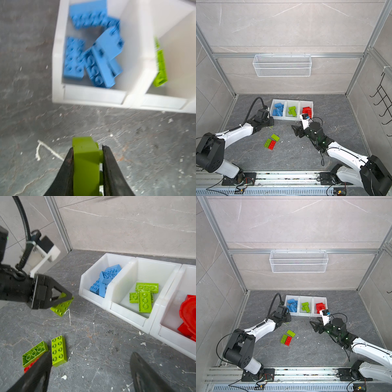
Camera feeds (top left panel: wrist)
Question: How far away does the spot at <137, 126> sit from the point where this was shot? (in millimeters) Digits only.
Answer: 217

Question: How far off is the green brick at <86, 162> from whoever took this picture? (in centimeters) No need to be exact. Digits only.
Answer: 8

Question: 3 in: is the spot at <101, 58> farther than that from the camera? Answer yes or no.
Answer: yes

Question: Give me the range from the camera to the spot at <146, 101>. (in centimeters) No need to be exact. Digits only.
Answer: 18

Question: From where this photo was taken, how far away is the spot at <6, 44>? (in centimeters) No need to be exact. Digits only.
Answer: 17

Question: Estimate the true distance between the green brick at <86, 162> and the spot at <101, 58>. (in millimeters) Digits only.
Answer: 129

